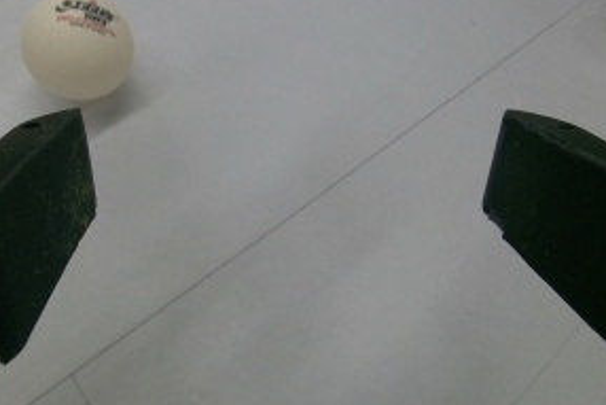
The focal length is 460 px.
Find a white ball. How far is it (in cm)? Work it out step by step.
Pixel: (75, 34)
Endpoints: (22, 46), (132, 46)
Size in the image = 132 - 22 = 110 px
Physical size ≈ 3.6 cm
Distance from the camera = focal length * physical size / size in the image = 460 * 3.6 / 110 = 15.1 cm
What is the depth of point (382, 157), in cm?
18.4
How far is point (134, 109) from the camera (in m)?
0.18
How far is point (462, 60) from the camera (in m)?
0.21
